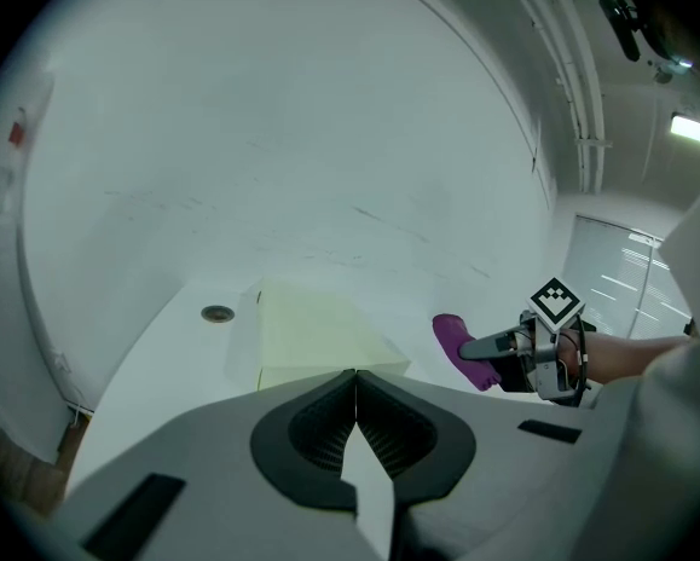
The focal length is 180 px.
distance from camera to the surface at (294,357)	23 cm.
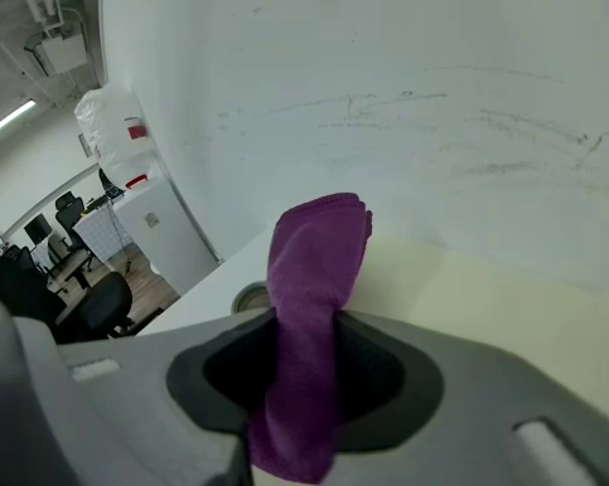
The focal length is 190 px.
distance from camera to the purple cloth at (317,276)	11 cm.
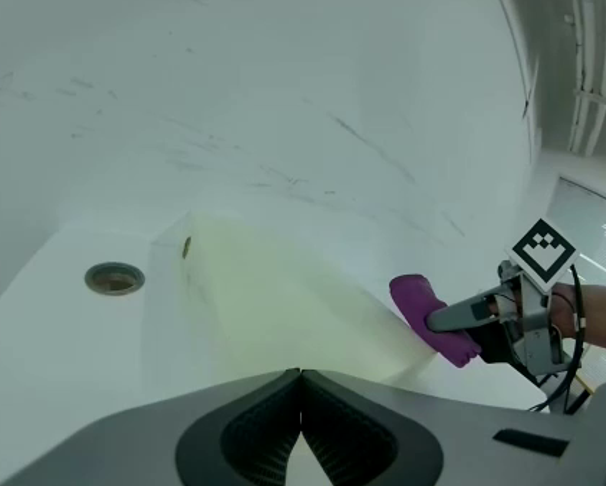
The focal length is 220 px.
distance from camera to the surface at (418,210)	66 cm.
